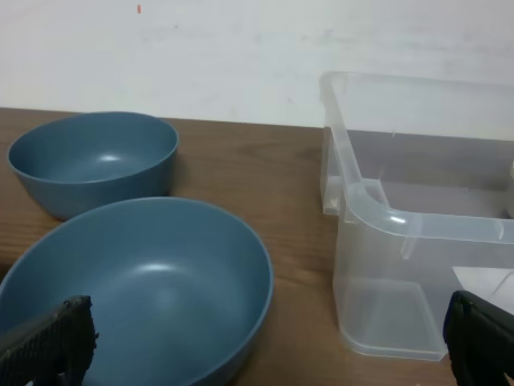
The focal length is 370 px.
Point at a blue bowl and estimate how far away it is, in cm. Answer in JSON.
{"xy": [92, 160], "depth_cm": 46.0}
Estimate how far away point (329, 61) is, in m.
0.556
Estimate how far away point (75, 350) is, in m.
0.088
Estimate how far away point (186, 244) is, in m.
0.318
